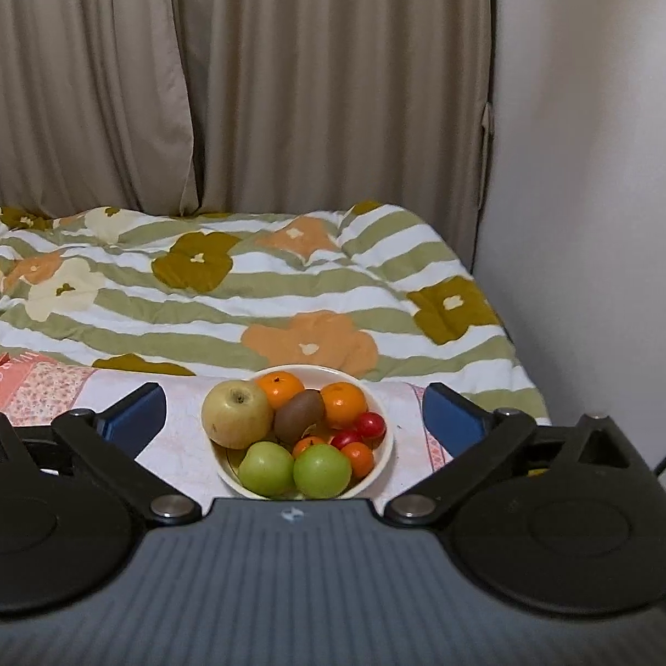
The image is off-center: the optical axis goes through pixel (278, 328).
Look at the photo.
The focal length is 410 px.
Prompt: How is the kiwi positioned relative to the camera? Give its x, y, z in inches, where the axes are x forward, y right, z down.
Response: (15.7, 0.4, 5.0)

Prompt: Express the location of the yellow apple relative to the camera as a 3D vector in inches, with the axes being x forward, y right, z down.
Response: (14.9, -2.0, 4.6)

